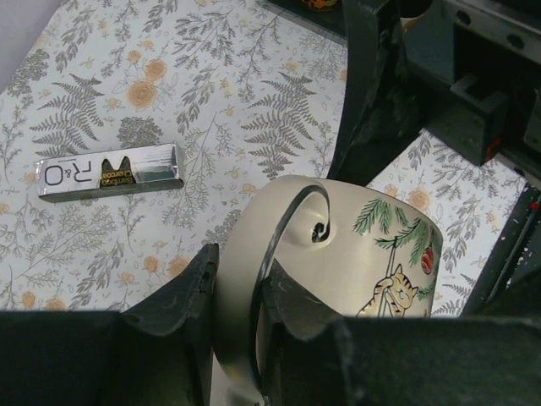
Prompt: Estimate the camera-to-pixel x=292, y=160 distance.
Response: around 50.4 centimeters

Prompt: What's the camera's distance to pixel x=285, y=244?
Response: around 14.5 centimeters

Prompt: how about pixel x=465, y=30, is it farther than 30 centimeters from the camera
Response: nope

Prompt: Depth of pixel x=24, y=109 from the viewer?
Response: around 49.1 centimeters

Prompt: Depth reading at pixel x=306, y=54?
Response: around 52.3 centimeters

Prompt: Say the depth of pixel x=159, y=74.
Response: around 50.8 centimeters

